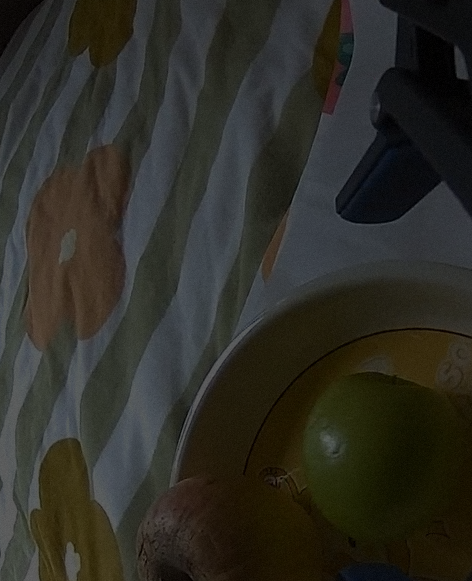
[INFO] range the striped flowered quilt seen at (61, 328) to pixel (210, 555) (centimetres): 58.7
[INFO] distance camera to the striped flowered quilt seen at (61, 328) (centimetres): 71.6
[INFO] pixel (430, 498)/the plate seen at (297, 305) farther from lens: plate seen at (297, 305)
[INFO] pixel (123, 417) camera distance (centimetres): 59.7
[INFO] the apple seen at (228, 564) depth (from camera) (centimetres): 17.1
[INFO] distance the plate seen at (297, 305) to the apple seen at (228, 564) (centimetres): 9.5
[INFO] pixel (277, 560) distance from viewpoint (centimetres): 17.4
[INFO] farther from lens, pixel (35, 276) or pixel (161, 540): pixel (35, 276)
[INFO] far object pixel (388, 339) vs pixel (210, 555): pixel (388, 339)
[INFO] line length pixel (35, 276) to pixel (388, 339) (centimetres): 67.5
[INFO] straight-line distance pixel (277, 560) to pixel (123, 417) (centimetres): 44.7
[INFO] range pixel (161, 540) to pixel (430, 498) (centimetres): 9.5
